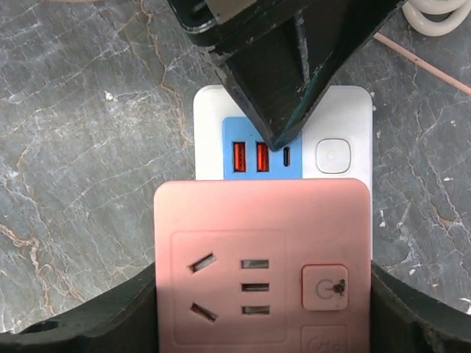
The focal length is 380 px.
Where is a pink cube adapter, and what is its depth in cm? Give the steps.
Pixel: (262, 241)
Opposite edges: (156, 287), (369, 283)
Size in the image = sqrt((369 - 156)^2 + (287 - 283)^2) = 213 px
Physical size: about 5.8 cm
Distance from the camera = focal length * physical size / size in the image = 380 * 5.8 / 213 = 10.3 cm
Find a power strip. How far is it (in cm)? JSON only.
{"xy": [329, 154], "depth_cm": 16.5}
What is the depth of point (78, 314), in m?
0.084
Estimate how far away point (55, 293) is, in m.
0.186
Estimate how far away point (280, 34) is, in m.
0.092
